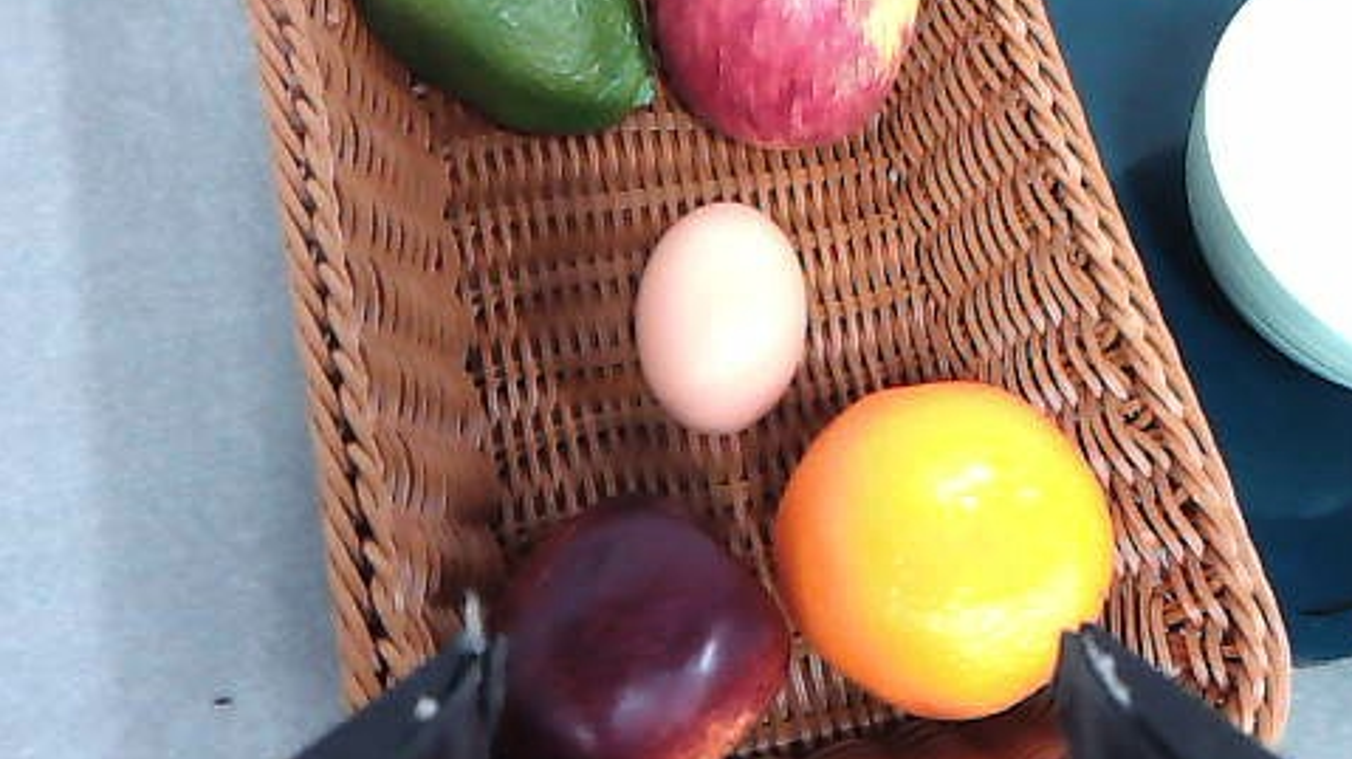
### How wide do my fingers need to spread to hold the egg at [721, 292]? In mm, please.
Close to 42 mm.

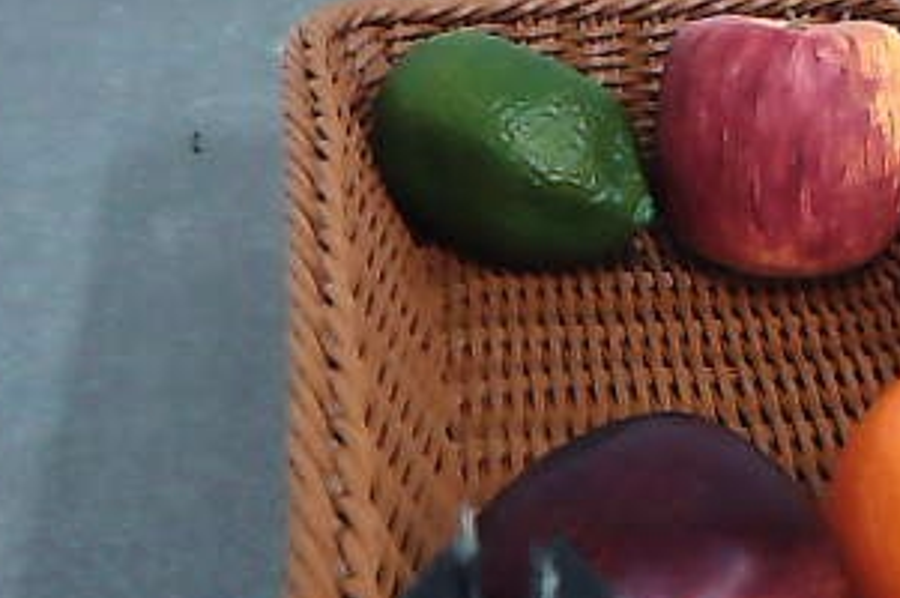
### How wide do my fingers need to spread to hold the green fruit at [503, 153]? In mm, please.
Close to 58 mm.

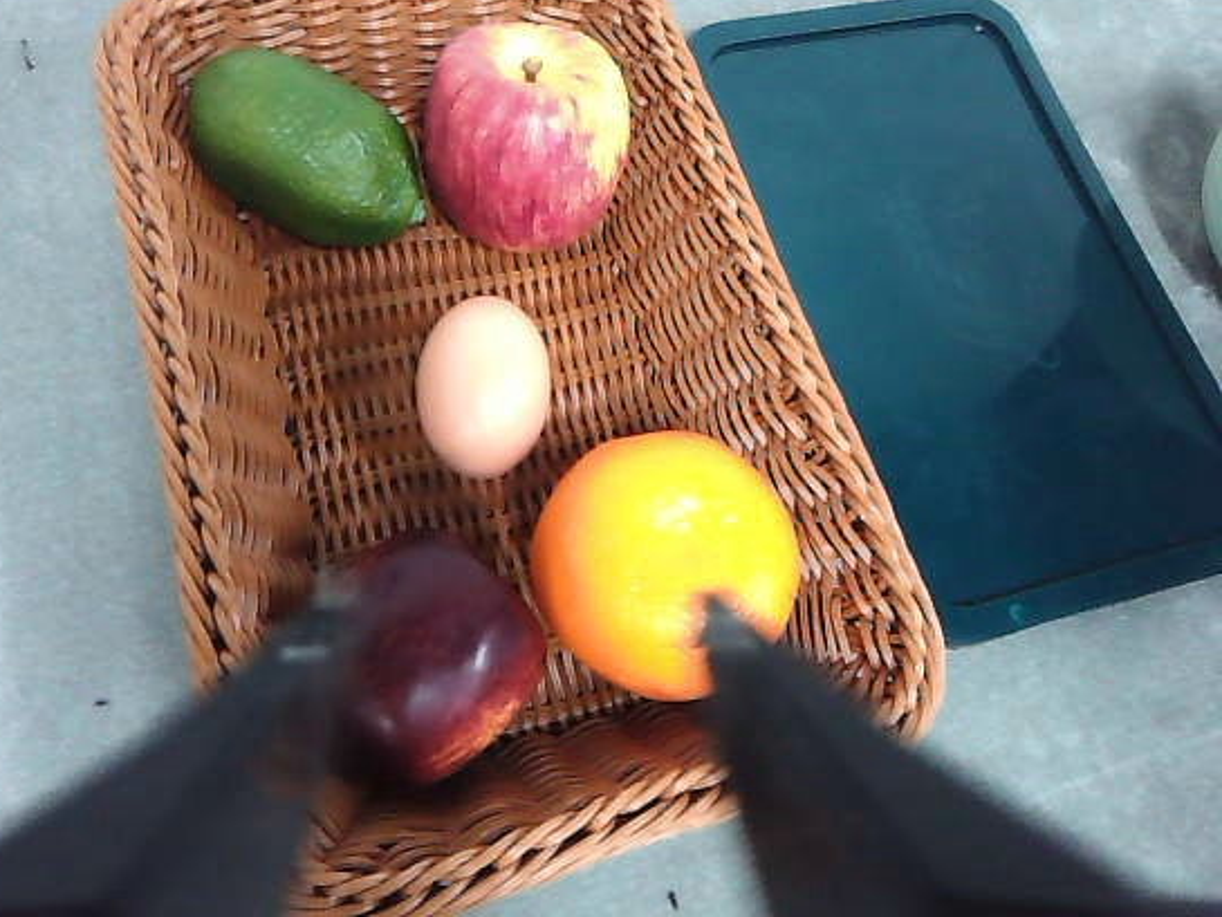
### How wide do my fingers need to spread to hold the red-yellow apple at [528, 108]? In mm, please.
Close to 67 mm.

